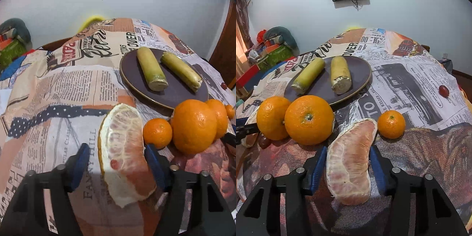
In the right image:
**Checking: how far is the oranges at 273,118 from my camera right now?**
4.7 inches

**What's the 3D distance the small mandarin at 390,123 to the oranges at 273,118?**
5.7 inches

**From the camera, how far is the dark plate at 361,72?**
8.3 inches

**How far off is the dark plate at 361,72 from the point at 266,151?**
8.7 inches

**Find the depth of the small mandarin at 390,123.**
4.7 inches

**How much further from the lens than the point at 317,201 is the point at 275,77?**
8.7 inches

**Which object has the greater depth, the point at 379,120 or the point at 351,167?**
The point at 379,120

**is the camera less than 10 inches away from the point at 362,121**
Yep

